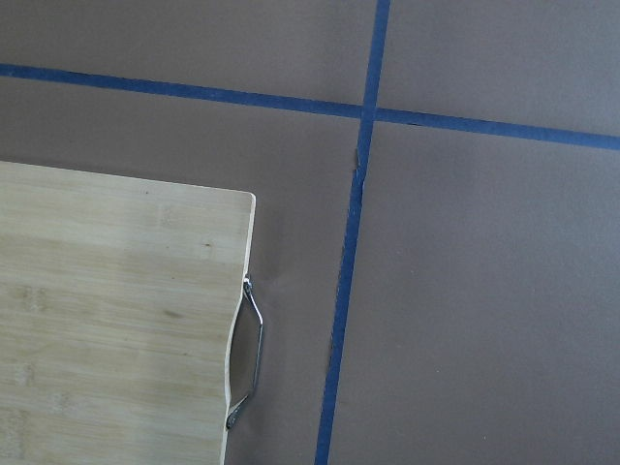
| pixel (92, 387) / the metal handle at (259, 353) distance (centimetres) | 13 |
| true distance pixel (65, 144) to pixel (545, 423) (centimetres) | 44 |
